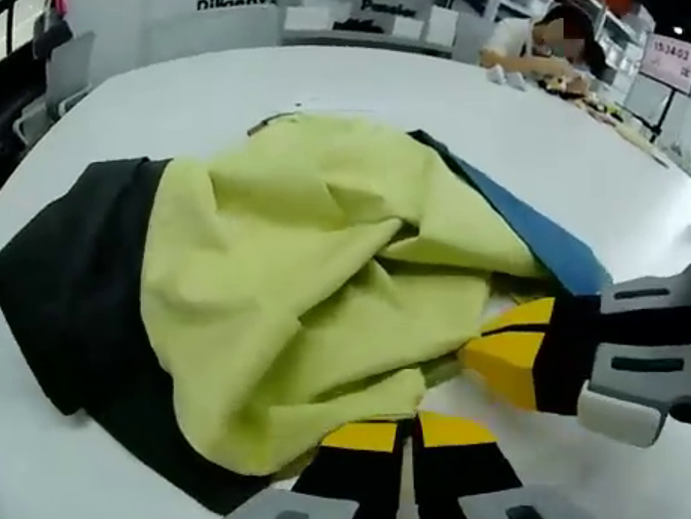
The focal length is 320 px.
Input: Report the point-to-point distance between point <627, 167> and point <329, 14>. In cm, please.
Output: Just about 190.0 cm.
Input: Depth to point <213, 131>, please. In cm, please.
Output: Roughly 31.3 cm.
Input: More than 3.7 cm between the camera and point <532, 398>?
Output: Yes
